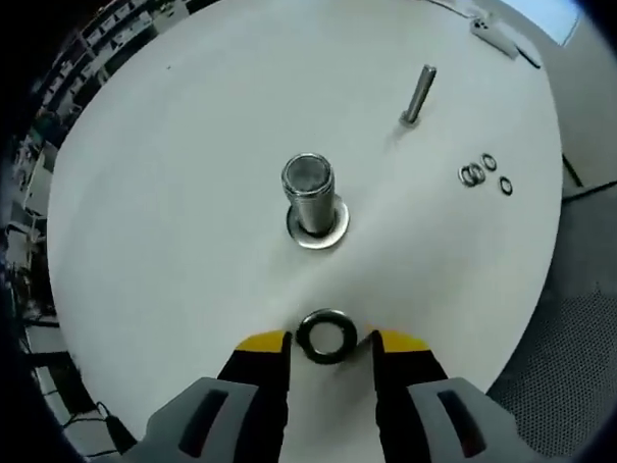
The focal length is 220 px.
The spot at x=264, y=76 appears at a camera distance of 7.3 in.
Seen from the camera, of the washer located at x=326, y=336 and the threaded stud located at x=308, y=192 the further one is the washer.
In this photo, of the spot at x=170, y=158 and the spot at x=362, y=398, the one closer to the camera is the spot at x=362, y=398.
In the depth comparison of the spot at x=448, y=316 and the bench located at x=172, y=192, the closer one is the spot at x=448, y=316.
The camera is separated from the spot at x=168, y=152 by 6.8 in.
